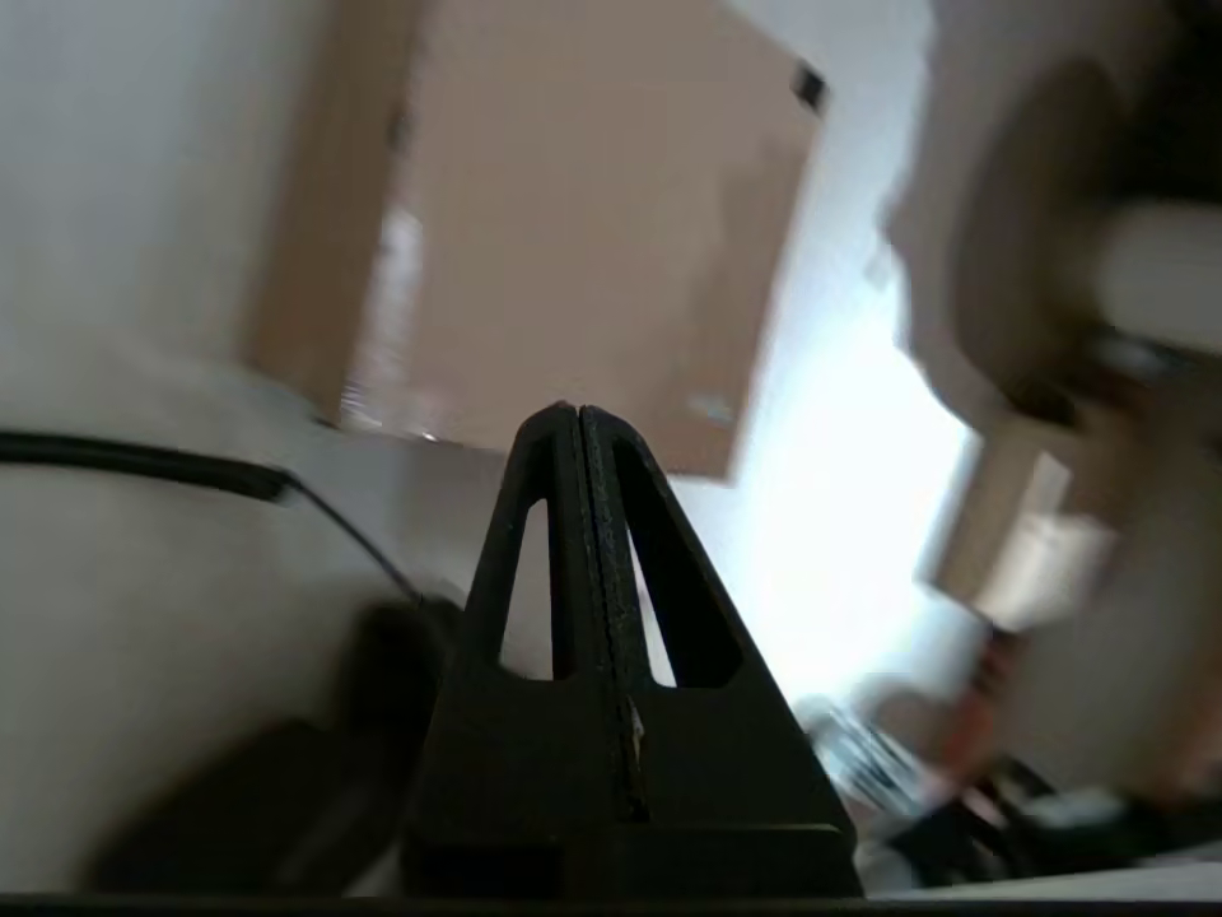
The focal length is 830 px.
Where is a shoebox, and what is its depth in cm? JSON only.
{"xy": [568, 229], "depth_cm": 51.3}
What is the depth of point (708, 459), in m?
0.640
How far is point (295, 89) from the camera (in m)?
0.519
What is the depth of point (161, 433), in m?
0.555
